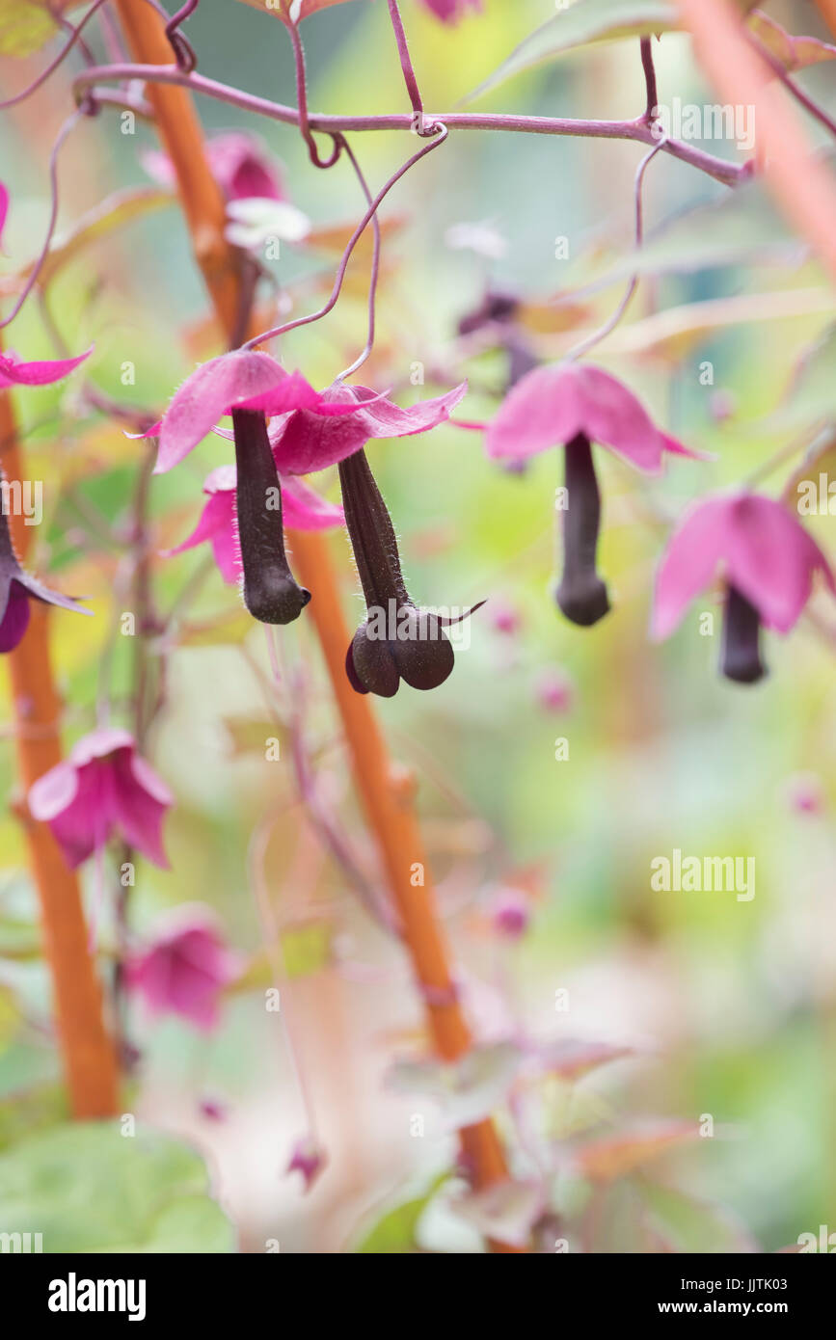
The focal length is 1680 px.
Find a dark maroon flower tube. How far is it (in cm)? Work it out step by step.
Position in the image: (388, 601)
Endpoints: (353, 456), (412, 686)
Size in pixels = sqrt((412 - 353)**2 + (686 - 456)**2) = 237 px
True size ~ 4.4 cm
Depth = focal length * true size / size in pixels = 1680 * 4.4 / 237 = 31.2 cm
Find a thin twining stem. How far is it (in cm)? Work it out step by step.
Position in the image: (406, 120)
Endpoints: (79, 78), (749, 169)
Size in pixels = sqrt((749 - 79)**2 + (169 - 78)**2) = 676 px
True size ~ 13.3 cm
Depth = focal length * true size / size in pixels = 1680 * 13.3 / 676 = 33.1 cm
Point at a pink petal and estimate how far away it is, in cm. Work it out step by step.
Position in the image: (353, 426)
Endpoints: (274, 447), (464, 394)
Size in pixels = sqrt((464 - 274)**2 + (447 - 394)**2) = 197 px
True size ~ 3.7 cm
Depth = focal length * true size / size in pixels = 1680 * 3.7 / 197 = 31.6 cm
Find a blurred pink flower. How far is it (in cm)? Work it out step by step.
Position in the image: (577, 428)
Endpoints: (568, 363), (592, 624)
Size in pixels = sqrt((592 - 568)**2 + (624 - 363)**2) = 262 px
True size ~ 5.5 cm
Depth = focal length * true size / size in pixels = 1680 * 5.5 / 262 = 35.3 cm
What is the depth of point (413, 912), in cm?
46.6
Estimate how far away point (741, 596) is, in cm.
40.6
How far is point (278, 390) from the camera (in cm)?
30.1
